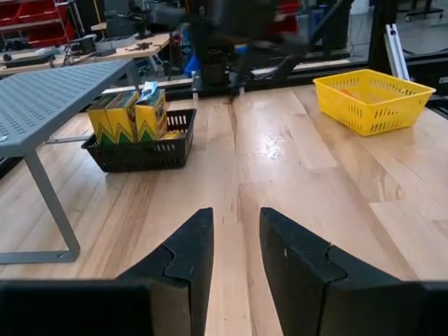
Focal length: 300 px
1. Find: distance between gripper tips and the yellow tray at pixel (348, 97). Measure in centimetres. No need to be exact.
Around 42 cm to the yellow tray at pixel (348, 97).
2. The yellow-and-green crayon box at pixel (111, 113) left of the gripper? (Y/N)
Y.
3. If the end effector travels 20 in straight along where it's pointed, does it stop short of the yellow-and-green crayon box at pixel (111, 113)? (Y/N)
N.
